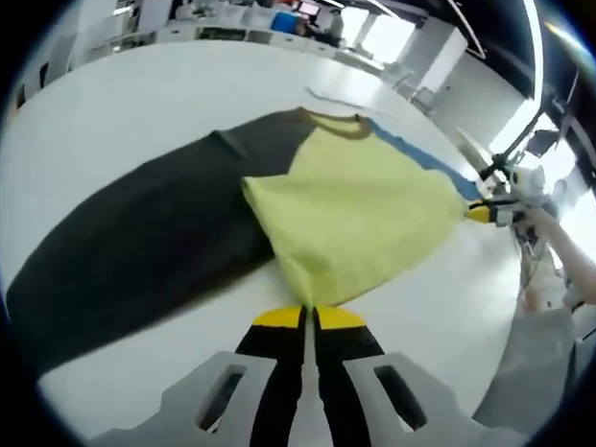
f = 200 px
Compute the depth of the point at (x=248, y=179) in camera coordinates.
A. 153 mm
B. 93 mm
A.
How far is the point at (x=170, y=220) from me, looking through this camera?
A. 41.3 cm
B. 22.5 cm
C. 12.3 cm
C.
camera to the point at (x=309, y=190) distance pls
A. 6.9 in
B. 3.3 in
A.
